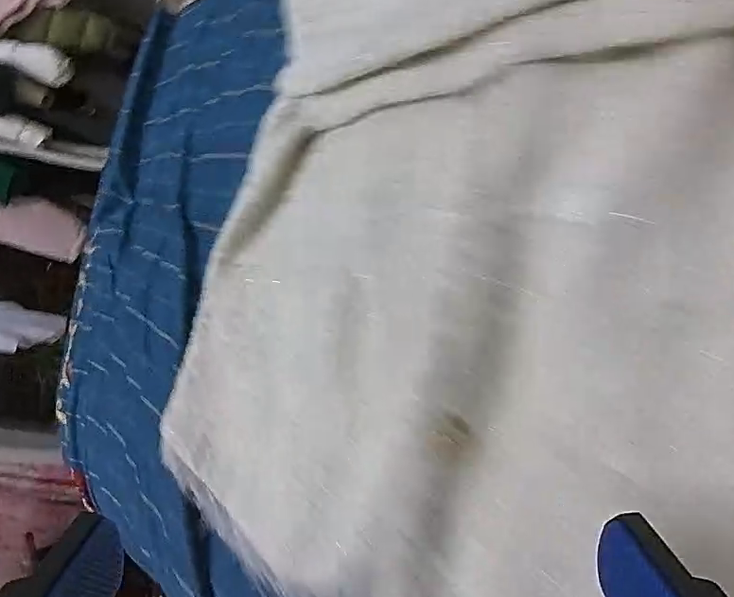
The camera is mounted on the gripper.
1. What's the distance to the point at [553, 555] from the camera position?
6.4 in
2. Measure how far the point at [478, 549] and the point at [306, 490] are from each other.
4.1 in
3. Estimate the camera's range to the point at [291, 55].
14.6 in
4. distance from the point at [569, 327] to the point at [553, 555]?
2.9 in
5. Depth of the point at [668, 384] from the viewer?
6.0 in
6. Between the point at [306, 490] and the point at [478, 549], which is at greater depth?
the point at [306, 490]
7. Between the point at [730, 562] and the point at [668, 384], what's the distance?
2.2 in
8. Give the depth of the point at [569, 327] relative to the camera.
7.2 in
